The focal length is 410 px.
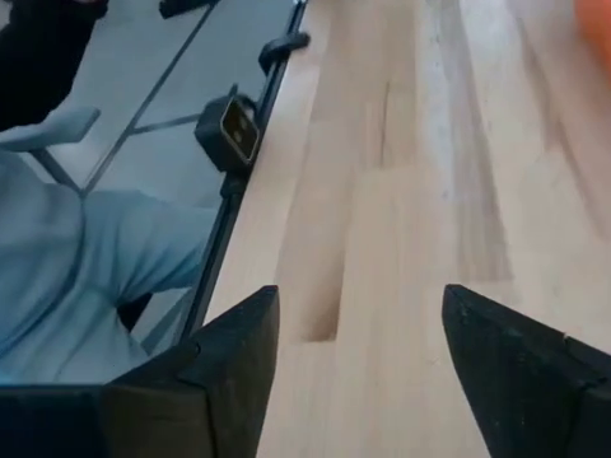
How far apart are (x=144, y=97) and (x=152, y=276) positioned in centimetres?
220.3

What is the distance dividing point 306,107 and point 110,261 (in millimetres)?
518

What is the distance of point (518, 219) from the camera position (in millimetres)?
235

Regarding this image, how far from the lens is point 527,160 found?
25.8cm

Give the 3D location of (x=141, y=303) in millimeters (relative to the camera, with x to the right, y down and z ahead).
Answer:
(-309, 141, 788)

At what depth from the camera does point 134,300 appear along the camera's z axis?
78.3 cm

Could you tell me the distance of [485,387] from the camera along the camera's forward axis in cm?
8.2

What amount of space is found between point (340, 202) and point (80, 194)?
692 mm

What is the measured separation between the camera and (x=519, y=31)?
346mm

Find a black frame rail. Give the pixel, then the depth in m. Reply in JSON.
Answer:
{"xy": [225, 215], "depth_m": 0.330}

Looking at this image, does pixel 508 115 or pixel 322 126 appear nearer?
pixel 508 115

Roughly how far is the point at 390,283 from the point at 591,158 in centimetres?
14.5

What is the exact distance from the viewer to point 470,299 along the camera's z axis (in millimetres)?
93

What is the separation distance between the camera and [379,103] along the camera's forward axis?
13.83 inches

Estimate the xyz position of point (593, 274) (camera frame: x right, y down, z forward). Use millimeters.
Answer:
(145, 23, 200)

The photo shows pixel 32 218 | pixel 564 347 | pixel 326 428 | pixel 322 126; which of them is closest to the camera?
pixel 564 347

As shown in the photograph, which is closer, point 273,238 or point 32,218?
point 273,238

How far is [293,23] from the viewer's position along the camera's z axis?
20.47 inches
